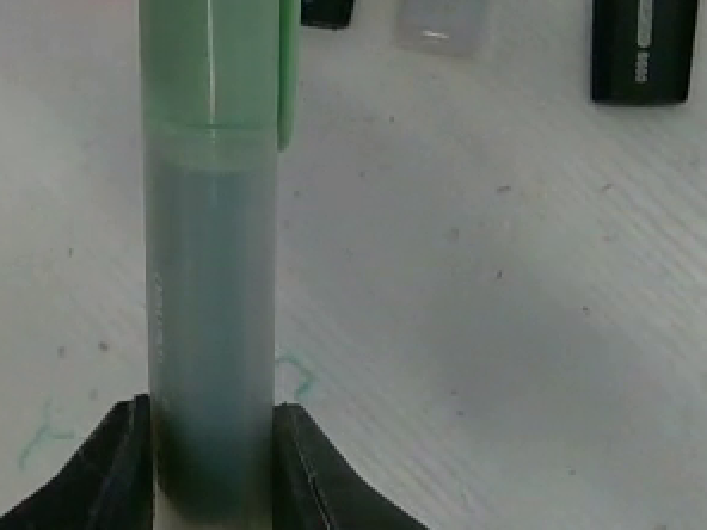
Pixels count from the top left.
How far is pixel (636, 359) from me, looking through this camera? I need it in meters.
0.265
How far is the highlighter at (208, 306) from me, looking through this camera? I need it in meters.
0.124
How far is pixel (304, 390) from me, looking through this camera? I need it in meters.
0.284
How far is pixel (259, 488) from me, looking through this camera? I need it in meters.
0.137
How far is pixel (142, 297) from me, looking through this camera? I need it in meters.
0.296
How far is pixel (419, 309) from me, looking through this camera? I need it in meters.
0.278
